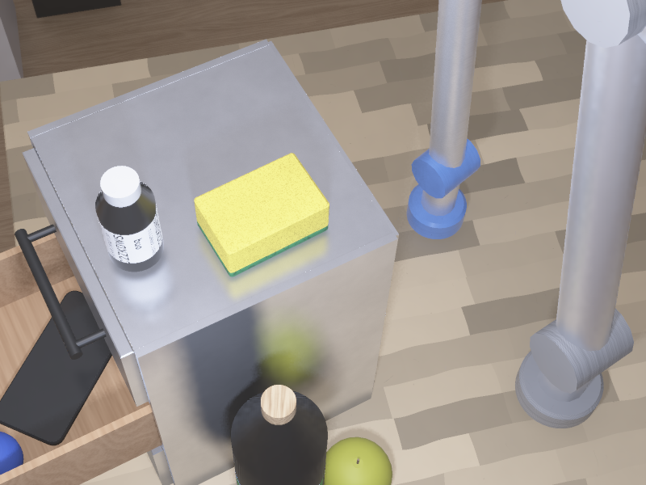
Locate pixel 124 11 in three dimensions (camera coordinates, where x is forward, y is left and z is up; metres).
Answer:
(2.578, 0.478, 0.556)

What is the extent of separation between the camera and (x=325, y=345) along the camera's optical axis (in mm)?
1037

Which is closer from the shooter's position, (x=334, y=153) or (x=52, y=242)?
(x=334, y=153)

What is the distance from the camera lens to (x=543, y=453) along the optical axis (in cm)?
120.8

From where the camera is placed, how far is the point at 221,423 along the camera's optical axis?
42.04 inches

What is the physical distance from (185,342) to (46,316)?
12.31 inches

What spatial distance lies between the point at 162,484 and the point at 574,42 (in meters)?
0.844

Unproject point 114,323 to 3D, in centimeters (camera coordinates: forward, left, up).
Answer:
(88.8, 17.4, -6.7)

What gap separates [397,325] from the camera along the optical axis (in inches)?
50.58

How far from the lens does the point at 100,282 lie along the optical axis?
0.930 meters

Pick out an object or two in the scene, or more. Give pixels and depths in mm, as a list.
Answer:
- bottle (129,220): 839 mm

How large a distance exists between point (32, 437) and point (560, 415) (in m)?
0.570

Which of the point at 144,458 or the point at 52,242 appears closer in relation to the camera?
the point at 52,242

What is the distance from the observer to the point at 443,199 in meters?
1.291

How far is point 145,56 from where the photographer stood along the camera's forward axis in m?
2.509

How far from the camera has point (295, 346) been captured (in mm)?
1003

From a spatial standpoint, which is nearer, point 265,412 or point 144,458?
point 265,412

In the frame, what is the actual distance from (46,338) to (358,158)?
492 millimetres
